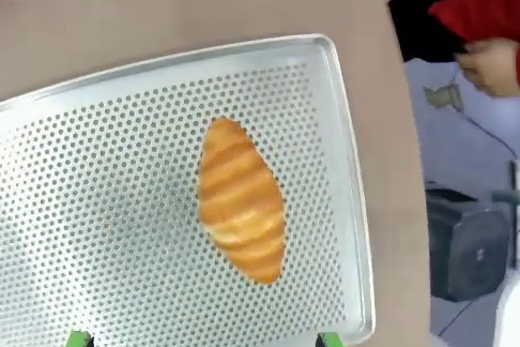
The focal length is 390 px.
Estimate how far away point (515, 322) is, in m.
0.424
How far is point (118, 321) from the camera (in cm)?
35.6
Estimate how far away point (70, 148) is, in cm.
32.4
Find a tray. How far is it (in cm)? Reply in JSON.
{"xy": [76, 204], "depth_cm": 33.3}
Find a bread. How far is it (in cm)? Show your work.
Pixel: (241, 213)
Endpoints: (240, 124), (240, 272)
Size in the image = 272 - 124 = 148 px
Actual size ~ 12.6 cm
Distance from the camera = focal length * actual size / size in the image = 390 * 12.6 / 148 = 33.2 cm
